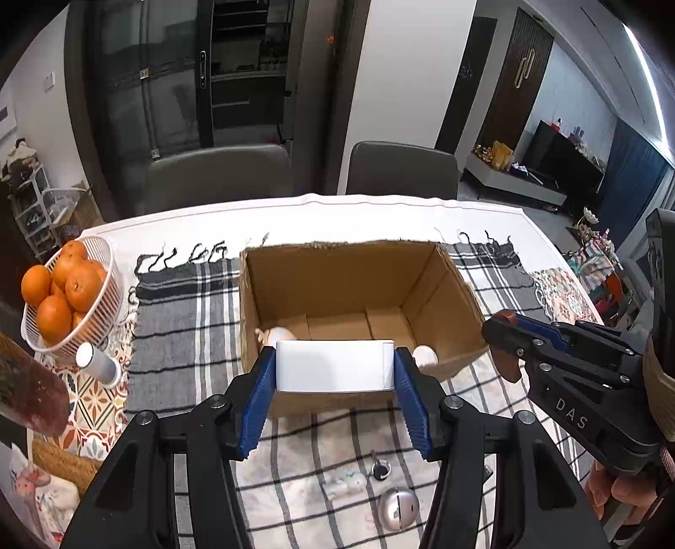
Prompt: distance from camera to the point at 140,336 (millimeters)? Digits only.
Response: 321

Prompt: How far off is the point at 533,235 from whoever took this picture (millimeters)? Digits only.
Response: 687

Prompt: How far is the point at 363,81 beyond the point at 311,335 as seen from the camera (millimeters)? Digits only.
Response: 641

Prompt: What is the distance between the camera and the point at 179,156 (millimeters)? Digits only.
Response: 473

